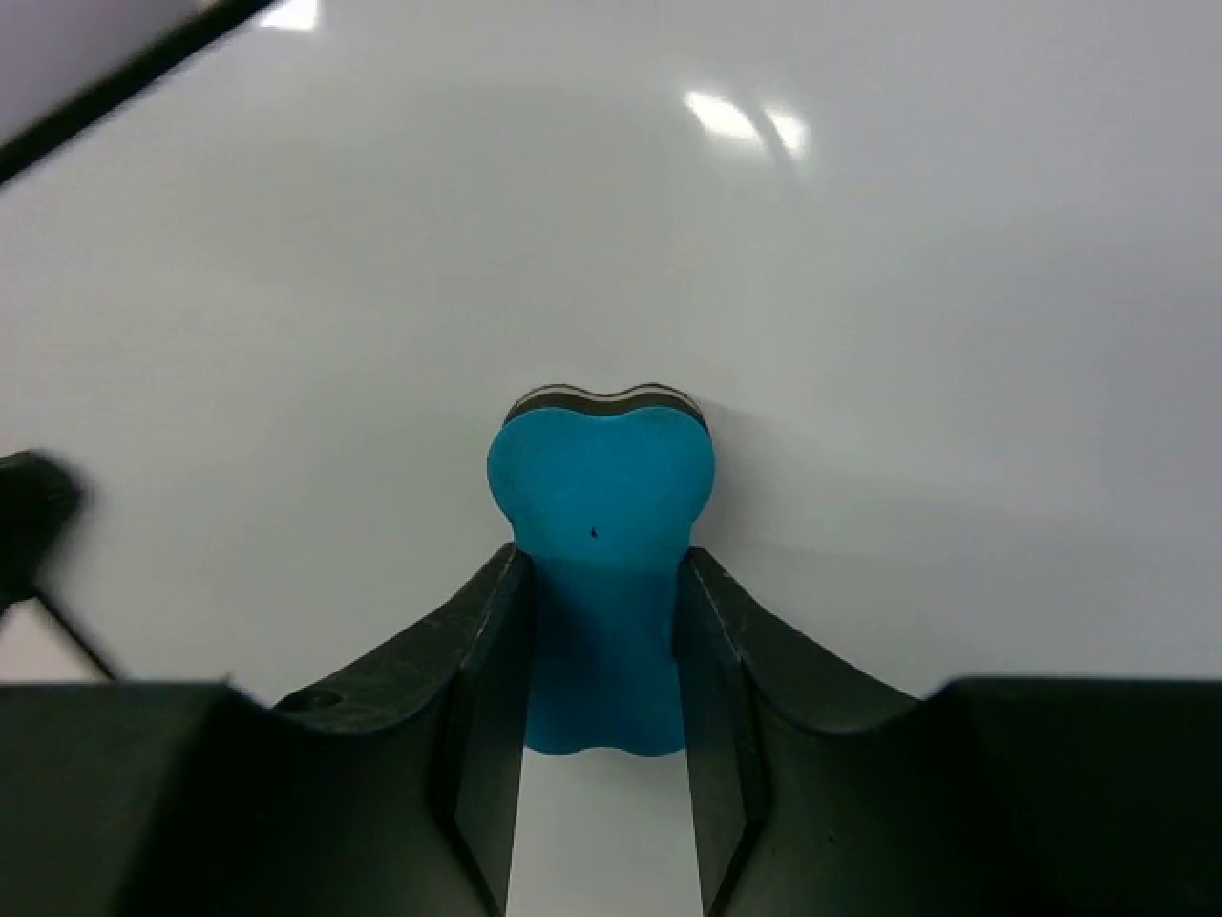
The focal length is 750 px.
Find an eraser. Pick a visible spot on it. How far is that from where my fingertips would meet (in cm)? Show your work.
Where the fingertips would meet: at (592, 550), depth ≈ 14.9 cm
Eraser: at (598, 507), depth ≈ 13.1 cm
Ahead = object depth − fingertip depth = 13.1 − 14.9 = -1.8 cm
Right of the fingertips ≈ 0.1 cm
Down from the fingertips ≈ -1.0 cm
Distance = √(ahead² + right² + down²) = √((-1.8)² + 0.1² + (-1.0)²) = 2.1 cm
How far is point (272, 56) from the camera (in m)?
0.137
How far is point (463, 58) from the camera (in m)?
0.135
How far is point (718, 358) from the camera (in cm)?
14.6
